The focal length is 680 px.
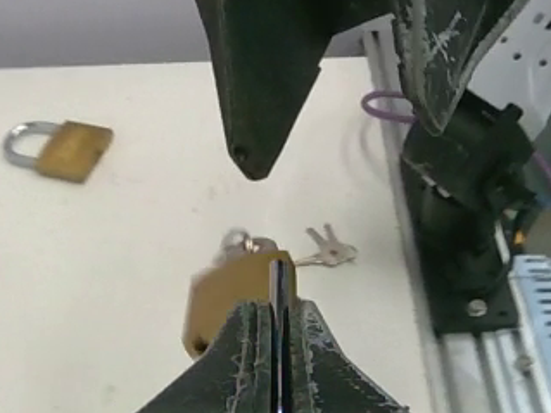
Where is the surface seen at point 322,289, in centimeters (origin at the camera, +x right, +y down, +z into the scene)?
(3.8, 6.8, 55.4)

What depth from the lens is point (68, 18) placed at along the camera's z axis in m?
0.771

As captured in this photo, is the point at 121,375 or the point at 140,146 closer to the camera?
the point at 121,375

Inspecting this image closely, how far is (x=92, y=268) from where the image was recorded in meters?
0.574

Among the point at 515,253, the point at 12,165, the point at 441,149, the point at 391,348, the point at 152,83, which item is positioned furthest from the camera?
the point at 152,83

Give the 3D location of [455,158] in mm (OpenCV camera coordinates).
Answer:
(127, -34, 479)

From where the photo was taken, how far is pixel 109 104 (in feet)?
2.355

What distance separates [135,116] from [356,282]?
11.80 inches

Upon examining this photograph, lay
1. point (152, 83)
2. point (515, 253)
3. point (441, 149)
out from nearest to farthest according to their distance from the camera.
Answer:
point (441, 149) → point (515, 253) → point (152, 83)

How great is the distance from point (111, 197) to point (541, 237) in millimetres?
388

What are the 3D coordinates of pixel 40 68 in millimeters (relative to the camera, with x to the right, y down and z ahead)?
(-262, -153, 762)

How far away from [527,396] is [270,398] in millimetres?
453

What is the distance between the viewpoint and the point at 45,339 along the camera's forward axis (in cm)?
52.8

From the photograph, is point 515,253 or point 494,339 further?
point 515,253

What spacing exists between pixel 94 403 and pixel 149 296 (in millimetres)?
99

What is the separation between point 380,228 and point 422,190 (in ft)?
0.187

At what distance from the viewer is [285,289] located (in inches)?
5.69

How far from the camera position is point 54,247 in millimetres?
589

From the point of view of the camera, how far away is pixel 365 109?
69.1cm

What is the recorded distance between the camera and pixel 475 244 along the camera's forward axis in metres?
0.550

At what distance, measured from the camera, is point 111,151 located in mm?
671

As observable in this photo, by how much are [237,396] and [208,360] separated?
0.053ft
